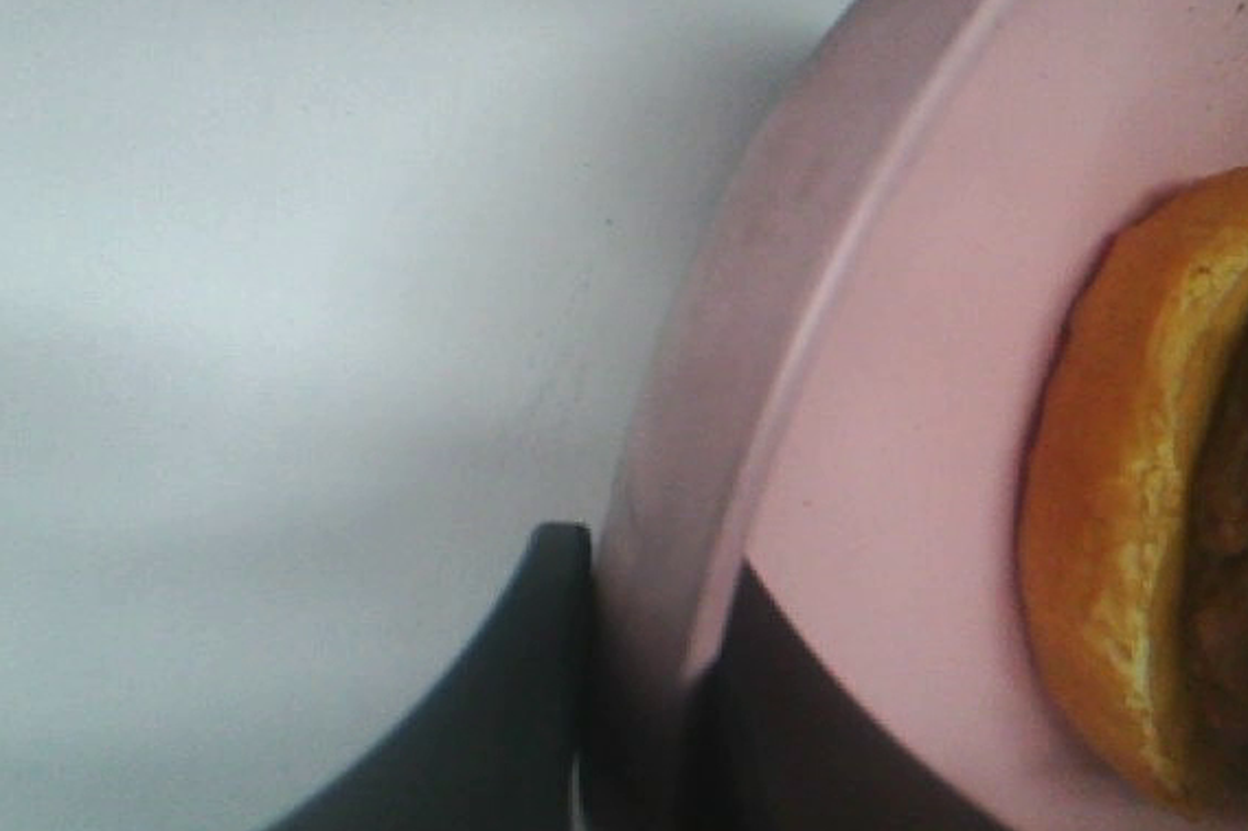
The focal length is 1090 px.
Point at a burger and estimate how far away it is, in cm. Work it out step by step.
Location: (1170, 533)
Edge pixels: (1173, 194), (1173, 805)
Apparent size = 805 − 194 = 611 px
Real size ≈ 8.3 cm
Distance = focal length × real size ÷ apparent size = 1090 × 8.3 ÷ 611 = 14.8 cm
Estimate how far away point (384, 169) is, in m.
0.188
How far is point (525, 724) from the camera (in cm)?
7.8
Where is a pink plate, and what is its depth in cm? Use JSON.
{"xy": [1102, 31], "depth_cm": 14.1}
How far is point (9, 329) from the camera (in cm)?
15.9
